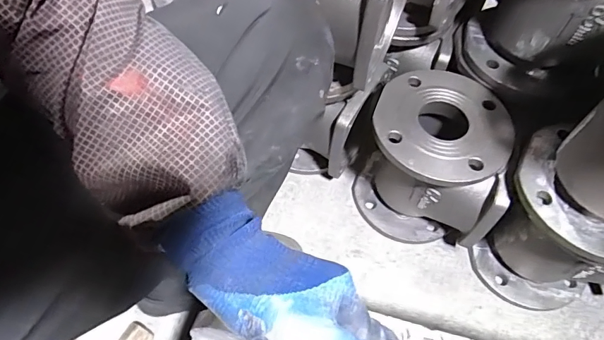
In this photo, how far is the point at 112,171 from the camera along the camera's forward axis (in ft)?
0.787

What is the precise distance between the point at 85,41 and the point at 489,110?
0.488 m

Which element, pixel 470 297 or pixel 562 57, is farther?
pixel 470 297

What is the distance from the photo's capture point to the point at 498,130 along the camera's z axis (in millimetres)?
546

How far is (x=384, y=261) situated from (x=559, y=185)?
0.267 metres

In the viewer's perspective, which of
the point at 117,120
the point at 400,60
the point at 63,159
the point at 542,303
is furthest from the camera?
the point at 400,60

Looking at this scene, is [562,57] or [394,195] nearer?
[562,57]

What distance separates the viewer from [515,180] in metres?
0.500

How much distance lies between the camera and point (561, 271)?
1.842ft

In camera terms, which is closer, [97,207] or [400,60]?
[97,207]

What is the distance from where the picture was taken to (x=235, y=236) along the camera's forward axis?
9.48 inches

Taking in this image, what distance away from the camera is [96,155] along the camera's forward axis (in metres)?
0.240

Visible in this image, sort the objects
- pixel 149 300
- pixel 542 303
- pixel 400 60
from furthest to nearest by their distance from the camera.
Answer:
pixel 400 60
pixel 542 303
pixel 149 300

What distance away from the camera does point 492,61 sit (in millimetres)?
581

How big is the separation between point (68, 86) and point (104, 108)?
2.7 cm

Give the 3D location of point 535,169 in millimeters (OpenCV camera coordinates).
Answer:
(268, 0, 492)

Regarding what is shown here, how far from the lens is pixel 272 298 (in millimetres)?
220

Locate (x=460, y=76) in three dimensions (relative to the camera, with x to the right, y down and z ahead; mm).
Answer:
(217, -128, 589)

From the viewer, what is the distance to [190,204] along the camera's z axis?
0.226 m

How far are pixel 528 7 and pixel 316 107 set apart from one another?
352mm

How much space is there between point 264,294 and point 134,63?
14.6cm

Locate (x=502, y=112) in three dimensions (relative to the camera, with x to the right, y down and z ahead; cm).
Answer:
(26.2, -7.5, 56.1)

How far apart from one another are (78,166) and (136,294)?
0.146 m
